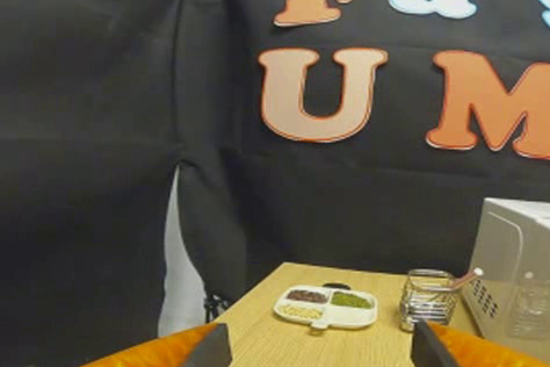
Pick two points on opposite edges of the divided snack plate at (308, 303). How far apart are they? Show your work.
Real size ≈ 17.0 cm
Edges: (275, 303), (375, 314)
Apparent size = √((375 − 275)² + (314 − 303)²) = 101 px
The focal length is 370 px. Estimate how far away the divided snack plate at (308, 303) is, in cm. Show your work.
Distance = focal length × real size / apparent size = 370 × 17.0 / 101 = 62.3 cm
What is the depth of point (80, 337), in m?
0.661
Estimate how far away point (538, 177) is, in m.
0.793
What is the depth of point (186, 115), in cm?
97.2
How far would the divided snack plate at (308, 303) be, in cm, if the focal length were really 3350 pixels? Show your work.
Distance = focal length × real size / apparent size = 3350 × 17.0 / 101 = 563.9 cm
